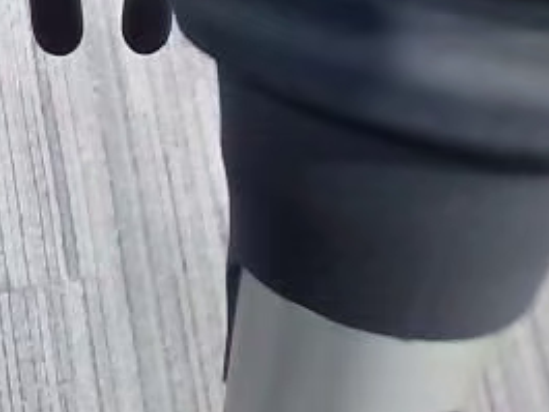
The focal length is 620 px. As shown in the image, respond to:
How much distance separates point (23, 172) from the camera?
0.384 metres

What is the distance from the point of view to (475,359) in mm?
83

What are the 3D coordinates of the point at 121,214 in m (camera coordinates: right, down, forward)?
(-0.107, 0.006, 0.429)

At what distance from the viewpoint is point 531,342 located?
0.773 metres

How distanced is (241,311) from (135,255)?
0.363 metres

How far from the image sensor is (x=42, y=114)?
398 mm

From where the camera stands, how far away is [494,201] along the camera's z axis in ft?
0.214

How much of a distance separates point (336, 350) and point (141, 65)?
414 millimetres

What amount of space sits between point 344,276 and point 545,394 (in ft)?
2.582

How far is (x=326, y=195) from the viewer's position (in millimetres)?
65

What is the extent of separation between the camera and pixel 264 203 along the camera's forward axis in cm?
7.0

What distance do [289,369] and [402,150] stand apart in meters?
0.032

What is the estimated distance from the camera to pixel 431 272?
0.227 feet

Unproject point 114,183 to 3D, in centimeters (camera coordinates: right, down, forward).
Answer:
(-11.2, -1.6, 42.8)

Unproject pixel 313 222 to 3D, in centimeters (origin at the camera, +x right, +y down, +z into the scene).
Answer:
(0.4, 0.2, 6.8)

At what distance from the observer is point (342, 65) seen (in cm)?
5.6
